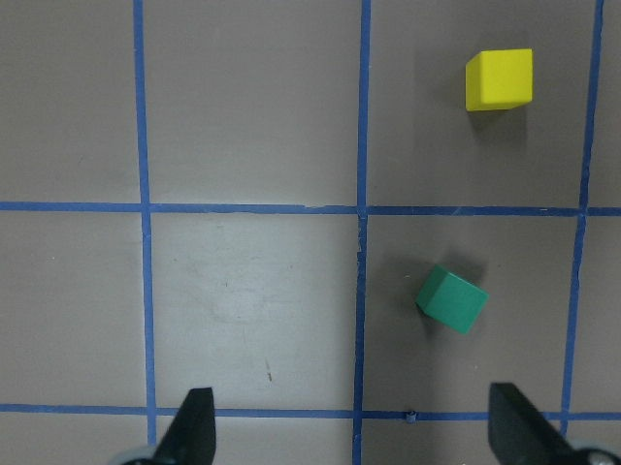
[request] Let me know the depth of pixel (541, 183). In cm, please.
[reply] ~48.9cm
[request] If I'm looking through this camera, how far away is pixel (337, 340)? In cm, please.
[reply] ~51.0cm
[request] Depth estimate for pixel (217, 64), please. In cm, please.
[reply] ~47.4cm
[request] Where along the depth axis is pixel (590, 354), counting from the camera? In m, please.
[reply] ~0.512m
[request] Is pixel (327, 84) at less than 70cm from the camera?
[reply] Yes
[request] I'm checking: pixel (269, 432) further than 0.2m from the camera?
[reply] Yes
